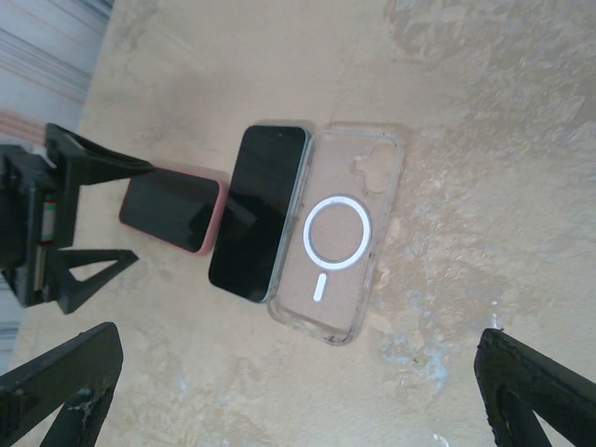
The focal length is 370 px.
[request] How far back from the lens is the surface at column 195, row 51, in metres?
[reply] around 0.413 m
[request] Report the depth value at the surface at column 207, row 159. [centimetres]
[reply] around 36.7 cm
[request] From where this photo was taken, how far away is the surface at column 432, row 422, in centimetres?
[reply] around 21.6 cm
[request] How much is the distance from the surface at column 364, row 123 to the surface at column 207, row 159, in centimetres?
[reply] around 16.6 cm
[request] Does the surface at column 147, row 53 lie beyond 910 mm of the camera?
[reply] no
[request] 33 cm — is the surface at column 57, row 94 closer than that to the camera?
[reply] no
